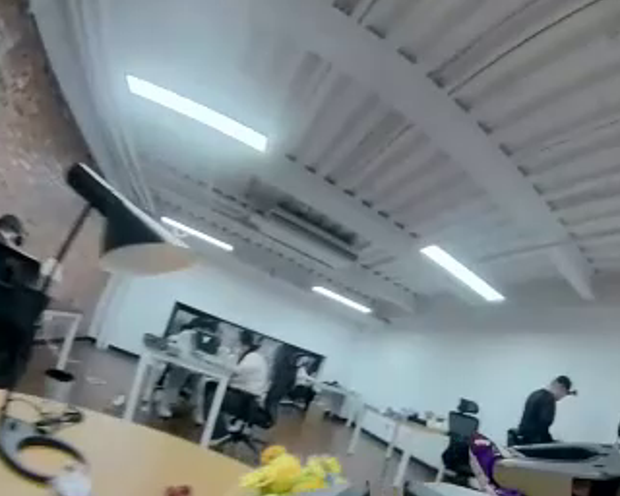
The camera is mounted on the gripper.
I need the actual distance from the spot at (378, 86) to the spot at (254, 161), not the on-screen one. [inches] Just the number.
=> 71.4
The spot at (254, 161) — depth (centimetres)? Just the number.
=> 335.7
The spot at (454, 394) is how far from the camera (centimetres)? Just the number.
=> 366.4
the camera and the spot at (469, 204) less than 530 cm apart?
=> Yes.
